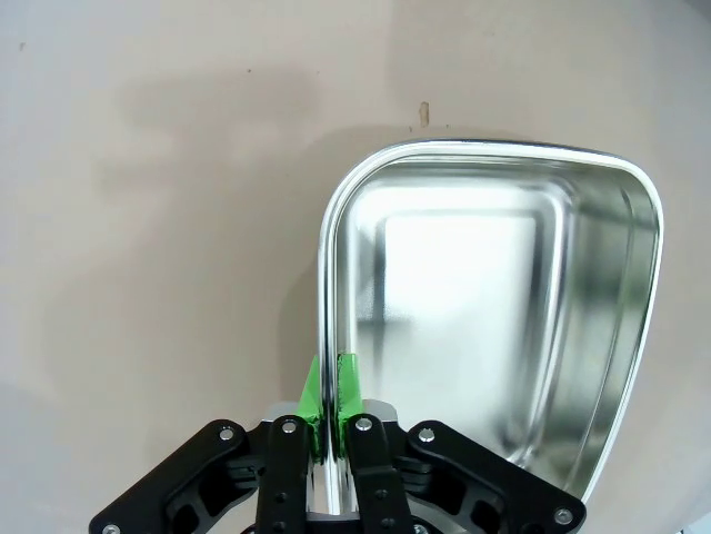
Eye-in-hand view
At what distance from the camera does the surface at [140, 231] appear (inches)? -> 6.1
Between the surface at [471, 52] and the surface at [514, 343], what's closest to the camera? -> surface at [471, 52]
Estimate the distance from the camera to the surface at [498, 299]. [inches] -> 6.9
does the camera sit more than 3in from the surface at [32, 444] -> Yep.
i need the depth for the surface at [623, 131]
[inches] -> 6.5
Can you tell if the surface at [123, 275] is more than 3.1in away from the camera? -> Yep.
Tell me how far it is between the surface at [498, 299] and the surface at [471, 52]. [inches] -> 4.3
